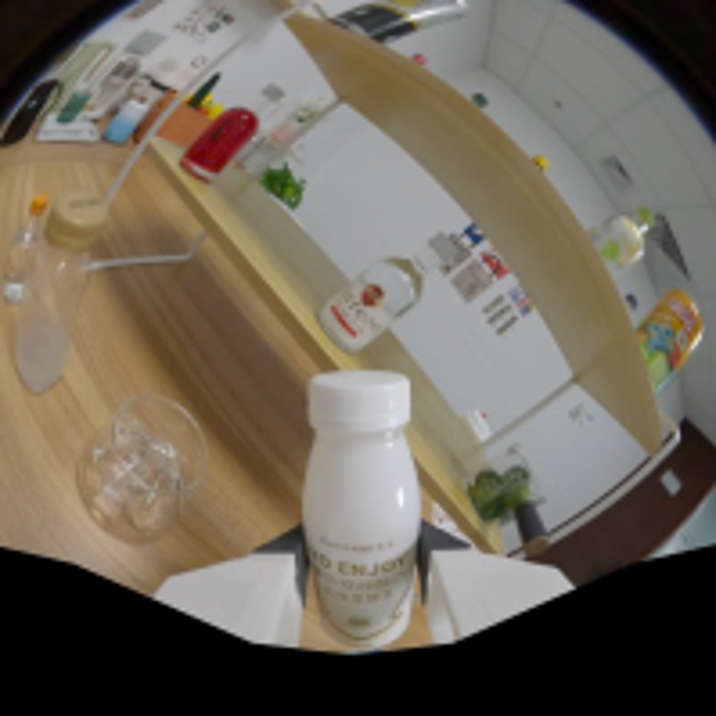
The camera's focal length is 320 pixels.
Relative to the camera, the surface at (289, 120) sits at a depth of 1.119 metres.
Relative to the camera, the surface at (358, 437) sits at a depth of 0.090 metres.
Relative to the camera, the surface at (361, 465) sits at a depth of 0.090 metres.
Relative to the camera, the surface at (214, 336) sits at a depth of 0.363 metres.
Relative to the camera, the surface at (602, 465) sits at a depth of 1.974 metres.
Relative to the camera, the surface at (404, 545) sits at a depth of 0.093 metres.
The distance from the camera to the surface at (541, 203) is 0.145 metres.
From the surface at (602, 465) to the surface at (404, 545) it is 2.957 metres.
